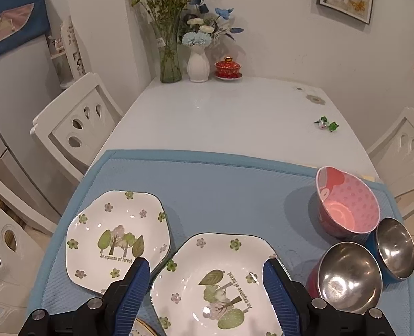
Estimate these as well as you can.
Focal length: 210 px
point 174,46 range from camera (cm) = 73.3
point 113,313 depth estimate (cm) = 5.7
the white vase located at 198,64 camera depth (cm) = 75.5
